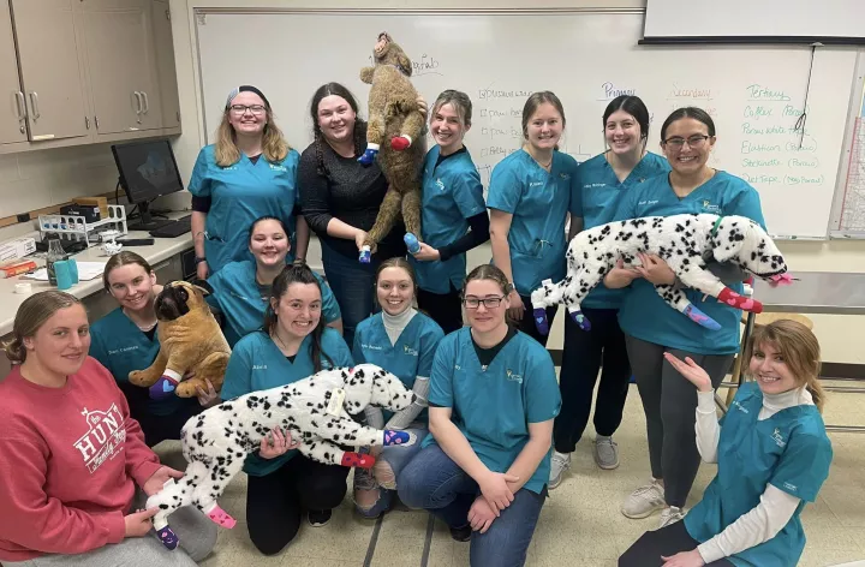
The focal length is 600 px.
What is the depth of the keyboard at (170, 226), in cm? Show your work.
Endpoints: (149, 233), (191, 221)
Real span ≈ 23.6 cm
Span in pixels = √((191 − 149)² + (233 − 221)²) = 44 px
Depth = focal length × real span / span in pixels = 600 × 23.6 / 44 = 321.8 cm
